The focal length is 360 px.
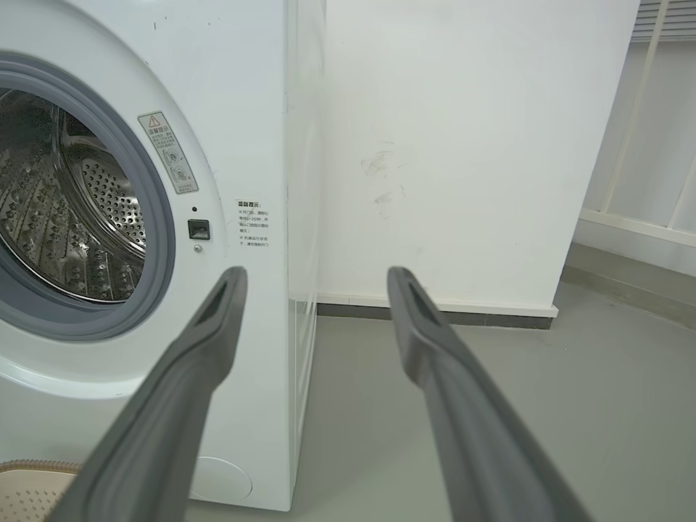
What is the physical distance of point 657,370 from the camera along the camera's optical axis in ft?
3.215

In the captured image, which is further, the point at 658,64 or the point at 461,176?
the point at 658,64

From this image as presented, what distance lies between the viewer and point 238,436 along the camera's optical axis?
18.86 inches

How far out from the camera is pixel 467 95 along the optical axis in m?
0.890

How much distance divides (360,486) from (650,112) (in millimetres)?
1558

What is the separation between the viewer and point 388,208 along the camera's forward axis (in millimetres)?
1005

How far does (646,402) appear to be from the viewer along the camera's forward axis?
0.864 m

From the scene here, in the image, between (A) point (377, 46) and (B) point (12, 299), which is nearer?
(B) point (12, 299)

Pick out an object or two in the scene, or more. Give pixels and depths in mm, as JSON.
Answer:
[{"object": "pale railing", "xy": [684, 145], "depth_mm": 1296}]

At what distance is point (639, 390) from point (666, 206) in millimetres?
836

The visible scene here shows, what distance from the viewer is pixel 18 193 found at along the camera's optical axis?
0.611 metres

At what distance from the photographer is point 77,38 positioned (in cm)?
29.3

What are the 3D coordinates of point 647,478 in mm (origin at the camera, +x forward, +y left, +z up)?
(676, -549, -399)

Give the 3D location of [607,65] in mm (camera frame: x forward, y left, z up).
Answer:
(858, -603, 454)

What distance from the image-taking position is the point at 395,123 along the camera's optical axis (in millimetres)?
919

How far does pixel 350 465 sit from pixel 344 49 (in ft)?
2.985

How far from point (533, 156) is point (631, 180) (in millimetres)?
755

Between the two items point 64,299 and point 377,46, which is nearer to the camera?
point 64,299
